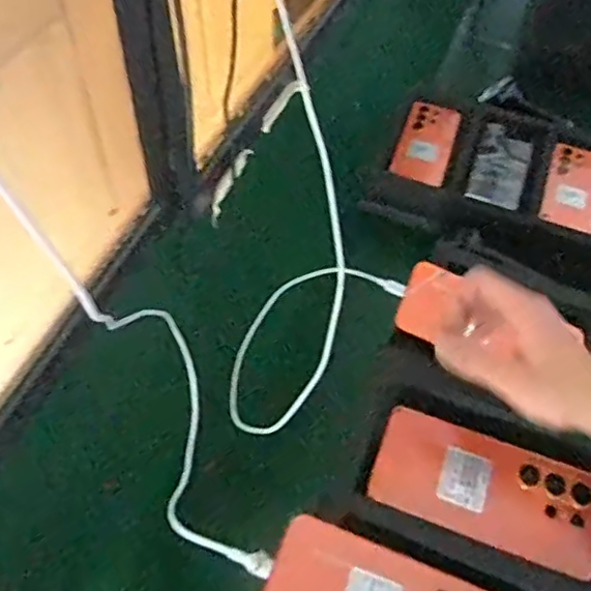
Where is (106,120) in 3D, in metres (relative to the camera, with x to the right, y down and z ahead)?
(-0.089, -0.084, 0.302)

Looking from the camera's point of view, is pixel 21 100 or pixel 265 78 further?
pixel 265 78

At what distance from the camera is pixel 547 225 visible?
842mm

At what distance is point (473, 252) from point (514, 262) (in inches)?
2.38

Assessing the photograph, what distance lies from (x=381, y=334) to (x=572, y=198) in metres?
0.480

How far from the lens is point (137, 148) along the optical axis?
341 mm

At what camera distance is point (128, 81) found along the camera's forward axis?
302mm

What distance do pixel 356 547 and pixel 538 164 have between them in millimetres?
657

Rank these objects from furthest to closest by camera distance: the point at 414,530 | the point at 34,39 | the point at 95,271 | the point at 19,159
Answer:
the point at 414,530
the point at 95,271
the point at 19,159
the point at 34,39

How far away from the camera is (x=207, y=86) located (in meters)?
0.370

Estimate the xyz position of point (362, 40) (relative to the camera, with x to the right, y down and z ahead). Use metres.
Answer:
(0.107, -0.403, 0.945)

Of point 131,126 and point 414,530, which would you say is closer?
point 131,126

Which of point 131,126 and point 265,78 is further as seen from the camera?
point 265,78

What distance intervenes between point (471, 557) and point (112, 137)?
370 mm

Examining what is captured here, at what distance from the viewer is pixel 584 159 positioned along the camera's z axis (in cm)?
89.6

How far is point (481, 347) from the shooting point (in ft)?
1.432

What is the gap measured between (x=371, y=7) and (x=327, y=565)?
2.699 feet

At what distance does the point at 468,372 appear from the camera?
1.433 ft

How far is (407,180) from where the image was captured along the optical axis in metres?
0.905

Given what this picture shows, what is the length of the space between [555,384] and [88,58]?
0.341 metres

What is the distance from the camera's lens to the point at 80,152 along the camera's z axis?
0.968 ft

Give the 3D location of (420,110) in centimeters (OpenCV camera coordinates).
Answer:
(20.2, -29.9, 96.7)

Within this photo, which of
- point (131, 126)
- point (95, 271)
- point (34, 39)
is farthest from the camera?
point (95, 271)
